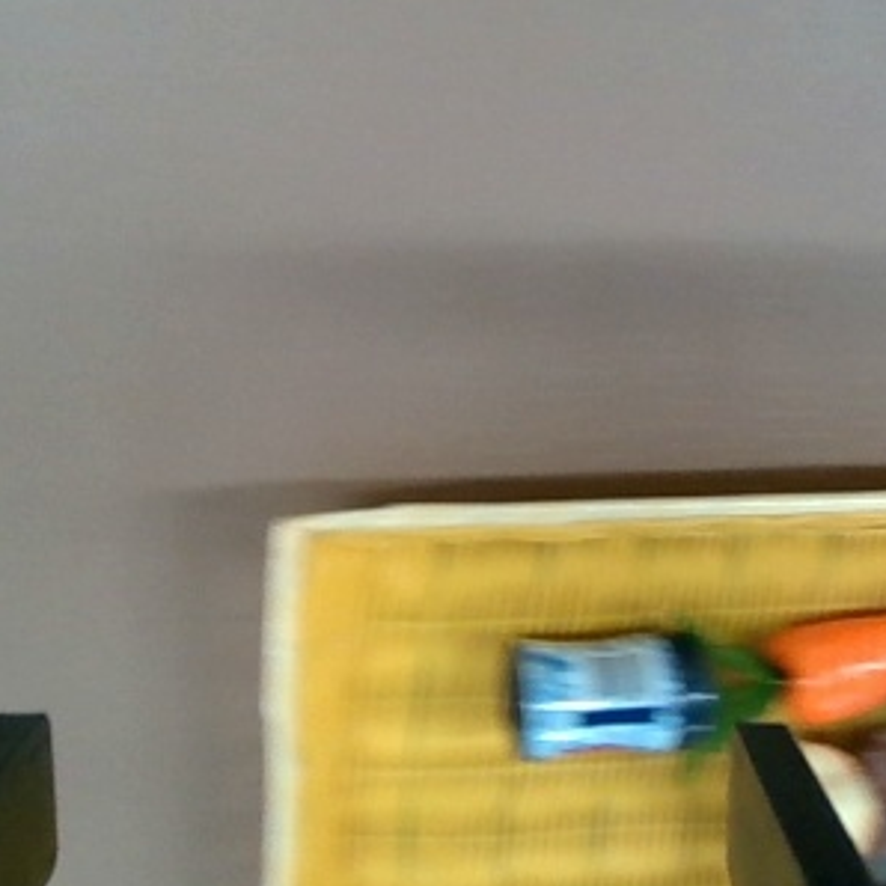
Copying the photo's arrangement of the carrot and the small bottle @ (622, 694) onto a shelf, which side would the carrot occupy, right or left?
right
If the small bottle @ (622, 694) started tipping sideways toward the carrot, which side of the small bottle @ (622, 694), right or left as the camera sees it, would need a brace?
right
